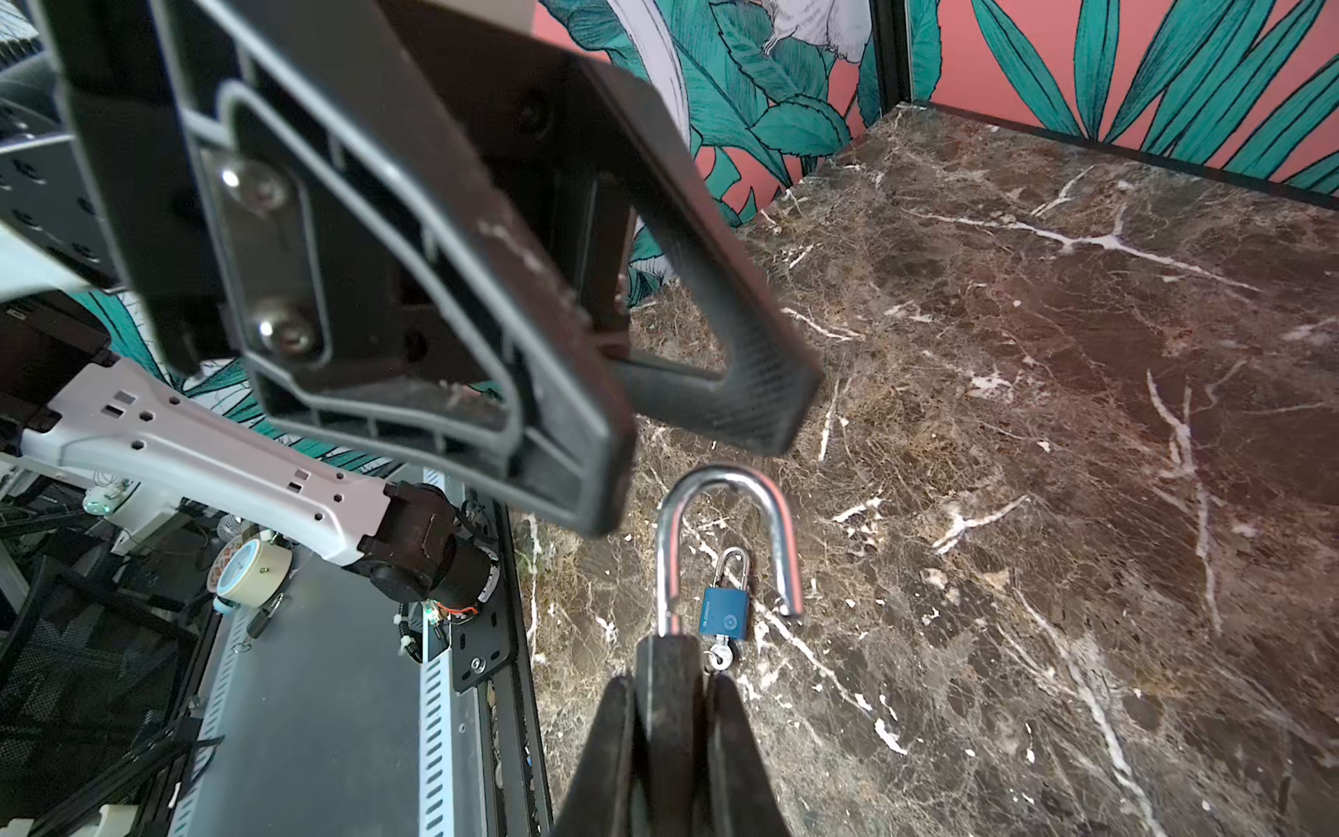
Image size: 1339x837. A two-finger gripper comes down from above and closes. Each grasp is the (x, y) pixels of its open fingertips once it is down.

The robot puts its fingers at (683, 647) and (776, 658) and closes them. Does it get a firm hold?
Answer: No

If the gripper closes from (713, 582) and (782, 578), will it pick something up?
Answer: No

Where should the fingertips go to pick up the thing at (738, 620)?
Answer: [[693, 625], [762, 628]]

